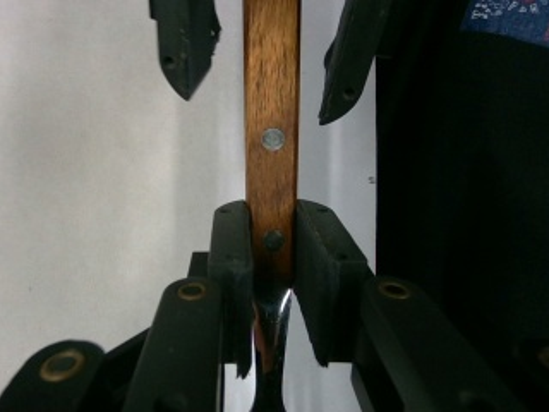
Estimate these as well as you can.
(1) How long would a straight line from the surface at (79, 285) to the surface at (156, 237) be?
Solution: I get 3.8 centimeters.
(2) Need the farther of the surface at (508, 210) and the handle at (271, 129) from the camera.
Solution: That's the surface at (508, 210).
(3) What's the camera's distance to the surface at (522, 72)?
Solution: Maybe 18.4 centimeters.
(4) From this vantage point, how far off is the surface at (36, 249)?
Solution: Maybe 14.8 centimeters.
(5) Guess how far the surface at (503, 96) is from the lens.
Solution: About 18.5 centimeters.
(6) What's the depth to the surface at (4, 232)?
Solution: It's 14.8 centimeters away.
